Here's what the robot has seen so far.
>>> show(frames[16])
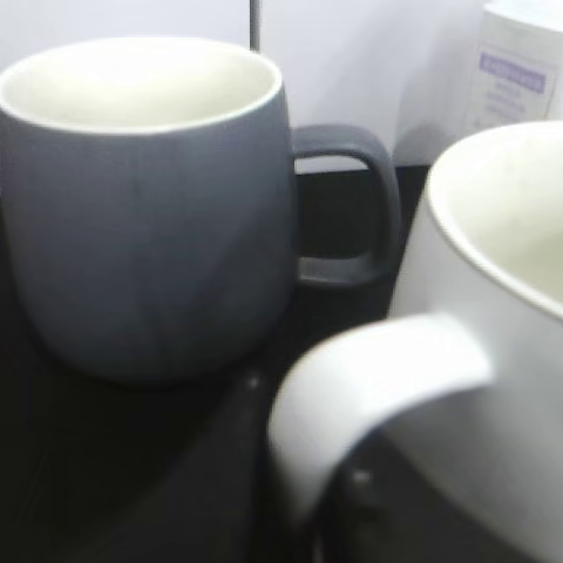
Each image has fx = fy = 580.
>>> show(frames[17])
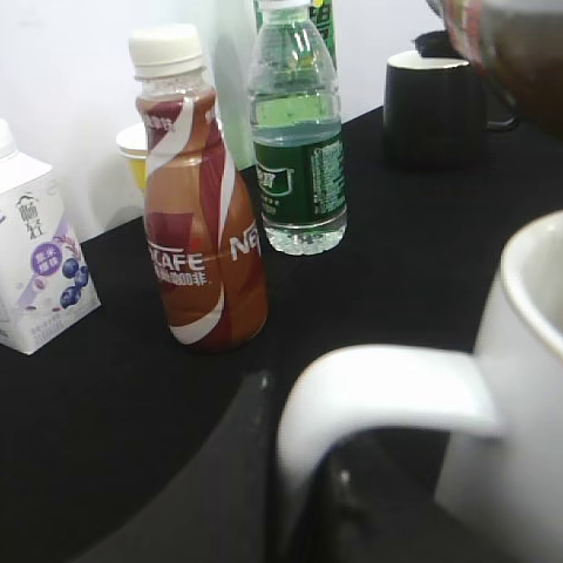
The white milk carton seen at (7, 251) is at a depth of 307 millimeters.
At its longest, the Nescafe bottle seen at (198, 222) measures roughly 156 millimeters.
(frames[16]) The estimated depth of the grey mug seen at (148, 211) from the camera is 143 millimeters.
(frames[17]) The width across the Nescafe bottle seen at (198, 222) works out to 48 millimeters.
